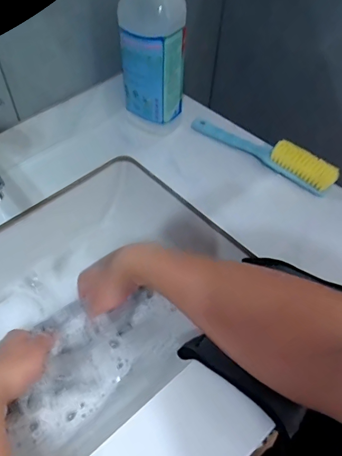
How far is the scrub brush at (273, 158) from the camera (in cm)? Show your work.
Edge pixels: (196, 119), (328, 189)
Physical size across the line of sight ≈ 22.3 cm
Size in the image = √((328 − 196)² + (189 − 119)²) = 149 px
Focal length ≈ 370 px
Depth = focal length × physical size / size in the image = 370 × 22.3 / 149 = 55.4 cm
